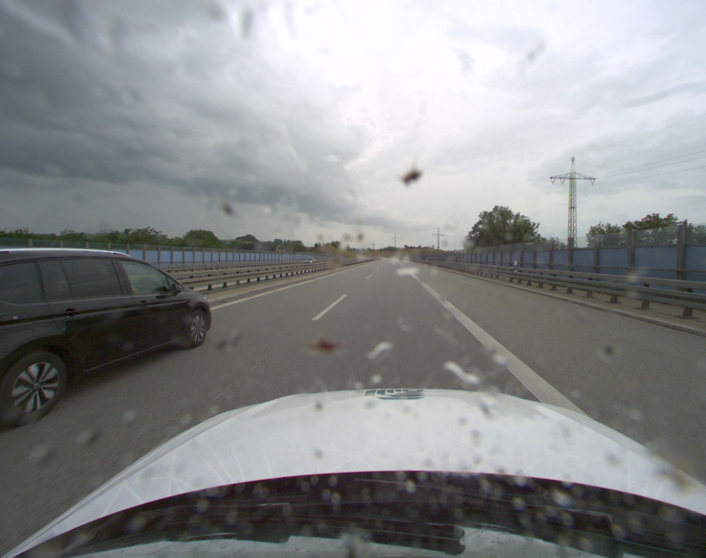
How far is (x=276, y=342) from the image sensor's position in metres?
6.70

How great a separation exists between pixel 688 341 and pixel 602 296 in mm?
6368

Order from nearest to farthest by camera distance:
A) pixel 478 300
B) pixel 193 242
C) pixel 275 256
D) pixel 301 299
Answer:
pixel 478 300, pixel 301 299, pixel 275 256, pixel 193 242

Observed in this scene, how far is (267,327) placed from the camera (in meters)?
8.25

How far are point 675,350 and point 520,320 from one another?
122 inches

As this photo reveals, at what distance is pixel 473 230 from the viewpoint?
45.8 m

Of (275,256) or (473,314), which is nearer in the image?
(473,314)

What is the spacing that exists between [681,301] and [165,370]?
9.84 meters

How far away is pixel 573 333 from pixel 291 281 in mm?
18027

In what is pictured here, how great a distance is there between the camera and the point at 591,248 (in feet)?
43.2

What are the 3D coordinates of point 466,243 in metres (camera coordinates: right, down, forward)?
(14.88, -4.54, 45.26)

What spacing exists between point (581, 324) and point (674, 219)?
92258 millimetres

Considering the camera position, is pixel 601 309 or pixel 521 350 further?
pixel 601 309

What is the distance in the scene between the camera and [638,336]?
611 cm

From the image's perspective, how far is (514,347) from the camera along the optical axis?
576 cm

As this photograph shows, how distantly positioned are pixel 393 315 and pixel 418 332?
209 cm

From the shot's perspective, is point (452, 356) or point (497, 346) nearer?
point (452, 356)

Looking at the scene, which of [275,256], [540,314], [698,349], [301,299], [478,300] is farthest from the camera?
[275,256]

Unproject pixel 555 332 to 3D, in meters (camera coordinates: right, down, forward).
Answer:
(3.95, 1.03, 6.68)

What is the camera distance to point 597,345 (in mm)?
5624

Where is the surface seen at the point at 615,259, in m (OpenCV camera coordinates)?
(9.22, -0.66, 11.64)

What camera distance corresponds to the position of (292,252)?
8144 centimetres

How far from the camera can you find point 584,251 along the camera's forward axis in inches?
539
